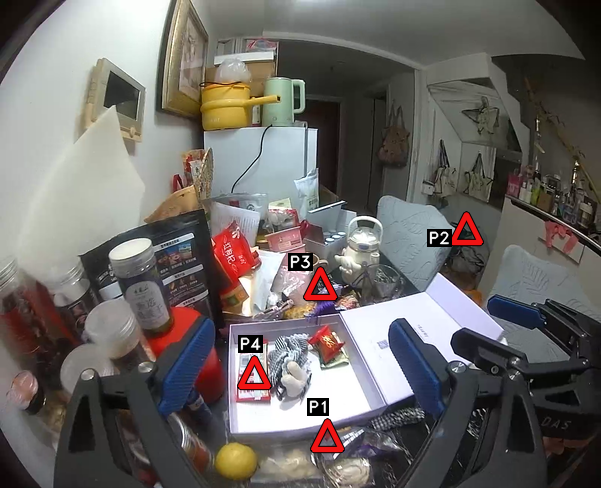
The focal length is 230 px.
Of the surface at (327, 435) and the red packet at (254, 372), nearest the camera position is the surface at (327, 435).
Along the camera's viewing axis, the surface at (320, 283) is 0.65 metres out.
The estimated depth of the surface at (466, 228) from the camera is 1.88 metres.
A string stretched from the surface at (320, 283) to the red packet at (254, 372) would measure 0.34 metres.
